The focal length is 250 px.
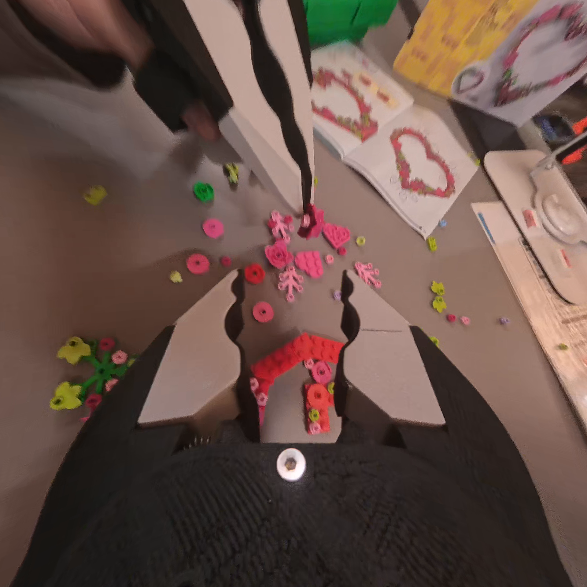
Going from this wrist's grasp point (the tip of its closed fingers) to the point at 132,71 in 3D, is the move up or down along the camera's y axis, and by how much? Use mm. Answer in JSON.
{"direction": "up", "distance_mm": 98}

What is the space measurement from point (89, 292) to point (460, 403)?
0.675 feet

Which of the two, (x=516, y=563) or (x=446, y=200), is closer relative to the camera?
(x=516, y=563)

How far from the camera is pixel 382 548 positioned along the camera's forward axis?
1.57 inches

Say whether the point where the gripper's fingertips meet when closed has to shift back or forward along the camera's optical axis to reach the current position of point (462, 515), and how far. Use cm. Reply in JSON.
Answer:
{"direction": "back", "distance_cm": 11.0}

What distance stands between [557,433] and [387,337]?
287 mm

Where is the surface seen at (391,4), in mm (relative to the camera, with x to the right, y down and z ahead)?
(118, -349, 297)

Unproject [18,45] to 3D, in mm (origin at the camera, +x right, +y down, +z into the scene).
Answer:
(-161, -145, 144)

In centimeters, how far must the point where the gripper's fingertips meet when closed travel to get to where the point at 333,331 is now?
7.5

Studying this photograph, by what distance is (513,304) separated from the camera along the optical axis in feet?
0.895

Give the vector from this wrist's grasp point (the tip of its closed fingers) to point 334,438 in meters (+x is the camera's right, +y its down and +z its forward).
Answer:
(0.030, 0.118, 0.024)

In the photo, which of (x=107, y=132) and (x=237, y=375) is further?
(x=107, y=132)

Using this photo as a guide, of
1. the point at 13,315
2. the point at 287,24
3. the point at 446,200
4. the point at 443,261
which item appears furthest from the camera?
the point at 446,200

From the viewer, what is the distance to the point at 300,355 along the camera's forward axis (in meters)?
0.178

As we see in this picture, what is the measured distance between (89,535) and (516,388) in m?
0.321

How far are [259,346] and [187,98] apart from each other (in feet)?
0.488

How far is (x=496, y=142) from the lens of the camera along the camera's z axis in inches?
14.43

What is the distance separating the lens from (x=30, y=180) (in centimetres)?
17.2

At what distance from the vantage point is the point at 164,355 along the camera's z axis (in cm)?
8.0

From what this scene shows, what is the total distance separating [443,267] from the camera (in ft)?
0.854

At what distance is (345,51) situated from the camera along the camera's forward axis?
32.2 centimetres

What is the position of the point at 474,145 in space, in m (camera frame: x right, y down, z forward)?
(0.258, -0.210, 0.350)

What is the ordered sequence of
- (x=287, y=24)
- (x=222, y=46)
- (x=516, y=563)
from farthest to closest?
1. (x=287, y=24)
2. (x=222, y=46)
3. (x=516, y=563)

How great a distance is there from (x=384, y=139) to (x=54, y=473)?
39.4cm

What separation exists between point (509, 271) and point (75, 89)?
0.464 m

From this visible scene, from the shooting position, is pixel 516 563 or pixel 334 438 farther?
pixel 334 438

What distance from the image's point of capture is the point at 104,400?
6.7cm
